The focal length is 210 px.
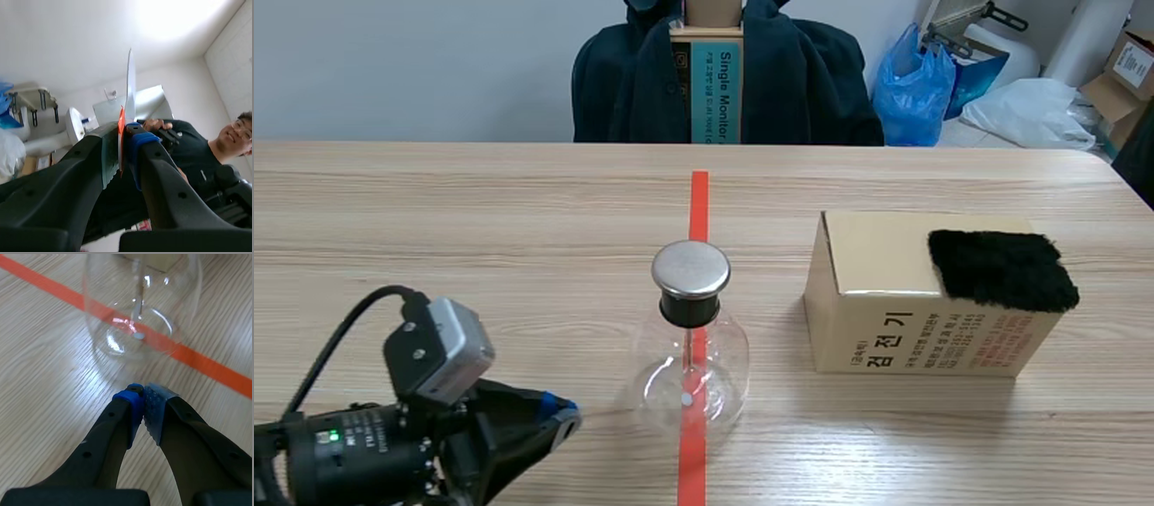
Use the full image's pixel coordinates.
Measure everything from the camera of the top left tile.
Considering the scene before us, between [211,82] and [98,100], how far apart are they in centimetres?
149.6

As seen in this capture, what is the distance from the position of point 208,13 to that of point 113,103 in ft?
4.87

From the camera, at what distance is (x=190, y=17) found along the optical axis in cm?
171.9

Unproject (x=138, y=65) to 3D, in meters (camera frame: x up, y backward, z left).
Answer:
(0.700, -2.385, -0.151)

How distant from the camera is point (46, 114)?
2.54m

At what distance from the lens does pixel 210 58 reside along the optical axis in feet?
8.22

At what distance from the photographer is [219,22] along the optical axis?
6.357ft

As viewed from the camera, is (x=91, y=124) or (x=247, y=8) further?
(x=91, y=124)

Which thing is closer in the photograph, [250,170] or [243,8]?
[243,8]

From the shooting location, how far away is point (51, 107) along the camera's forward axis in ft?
7.70

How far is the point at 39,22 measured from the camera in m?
1.33

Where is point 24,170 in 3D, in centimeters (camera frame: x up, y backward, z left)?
(-42.4, -203.7, 96.8)

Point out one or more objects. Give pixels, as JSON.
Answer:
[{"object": "person", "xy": [202, 152]}, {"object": "thin white plate", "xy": [129, 79]}]

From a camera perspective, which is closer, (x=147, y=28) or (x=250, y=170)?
(x=147, y=28)

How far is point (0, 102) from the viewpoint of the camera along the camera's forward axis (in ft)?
5.84

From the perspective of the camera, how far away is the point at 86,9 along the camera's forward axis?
1.32 metres

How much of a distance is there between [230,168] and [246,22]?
165.9 centimetres

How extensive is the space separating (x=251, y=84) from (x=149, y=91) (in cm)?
118.2
